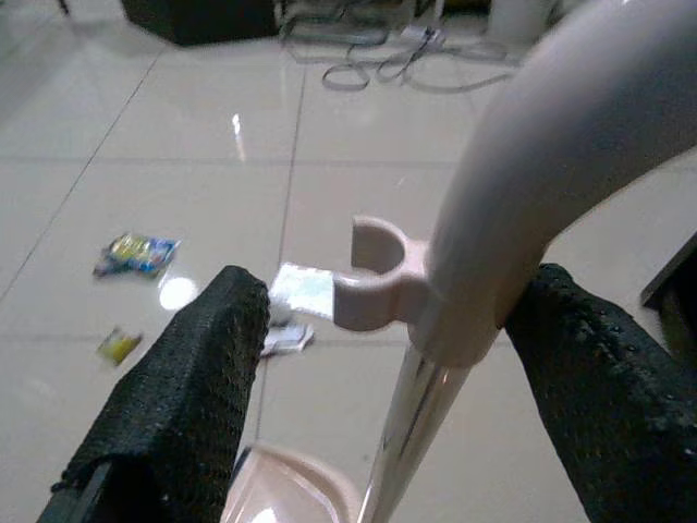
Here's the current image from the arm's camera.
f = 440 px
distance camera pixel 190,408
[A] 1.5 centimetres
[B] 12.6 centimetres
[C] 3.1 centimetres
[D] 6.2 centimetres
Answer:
[D]
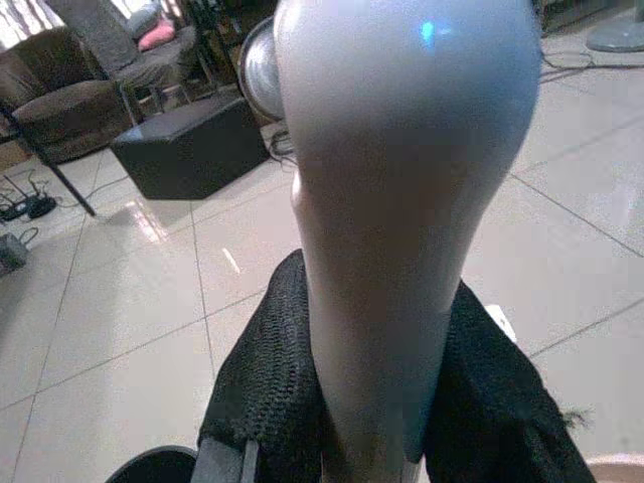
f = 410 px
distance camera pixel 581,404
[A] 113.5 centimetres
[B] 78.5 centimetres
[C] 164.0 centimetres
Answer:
[B]
